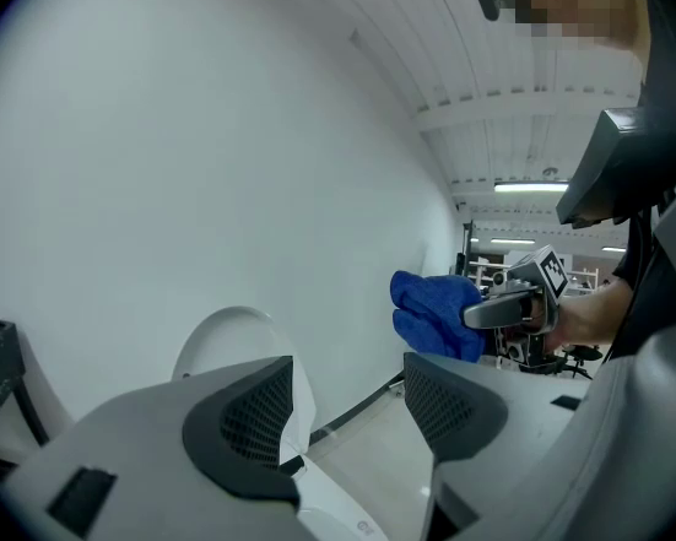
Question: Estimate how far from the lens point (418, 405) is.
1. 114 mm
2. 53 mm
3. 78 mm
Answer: 3. 78 mm

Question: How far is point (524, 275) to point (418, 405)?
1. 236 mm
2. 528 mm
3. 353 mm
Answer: 1. 236 mm

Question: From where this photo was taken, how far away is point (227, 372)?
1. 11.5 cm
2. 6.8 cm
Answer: 2. 6.8 cm

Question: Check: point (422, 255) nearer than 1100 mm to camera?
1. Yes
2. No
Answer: 2. No

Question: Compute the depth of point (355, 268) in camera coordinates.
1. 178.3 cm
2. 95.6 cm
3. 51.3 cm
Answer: 2. 95.6 cm

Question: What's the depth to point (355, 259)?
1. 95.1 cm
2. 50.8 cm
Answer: 1. 95.1 cm

